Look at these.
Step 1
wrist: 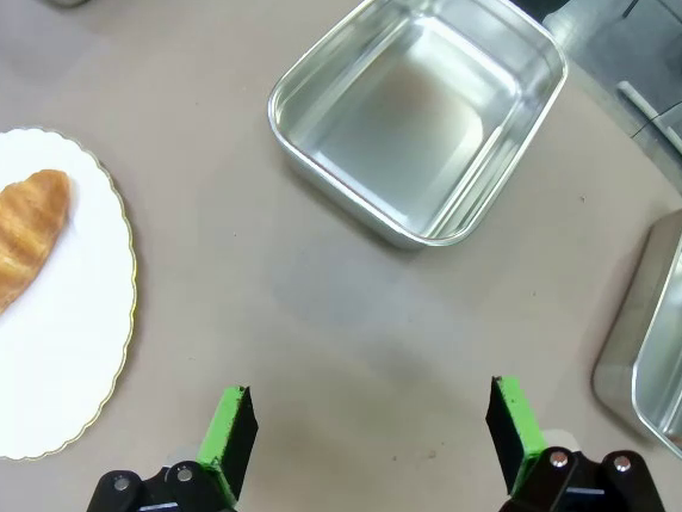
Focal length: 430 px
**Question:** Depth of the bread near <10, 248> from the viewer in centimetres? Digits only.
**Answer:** 20.3

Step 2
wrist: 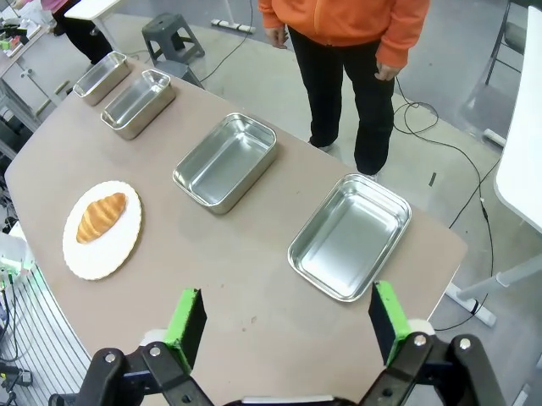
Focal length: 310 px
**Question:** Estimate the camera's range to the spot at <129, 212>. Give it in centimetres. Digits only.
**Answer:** 57.6

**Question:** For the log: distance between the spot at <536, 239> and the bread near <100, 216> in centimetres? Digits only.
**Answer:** 185.2

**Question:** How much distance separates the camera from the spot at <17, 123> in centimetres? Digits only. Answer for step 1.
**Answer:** 24.8

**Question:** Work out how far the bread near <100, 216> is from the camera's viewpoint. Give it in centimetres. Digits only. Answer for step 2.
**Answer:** 55.4

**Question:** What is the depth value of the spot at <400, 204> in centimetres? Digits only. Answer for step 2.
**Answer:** 45.3

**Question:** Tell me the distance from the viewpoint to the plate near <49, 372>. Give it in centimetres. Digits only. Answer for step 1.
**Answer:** 21.8

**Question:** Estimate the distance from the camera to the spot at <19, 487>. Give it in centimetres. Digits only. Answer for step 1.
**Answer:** 20.8

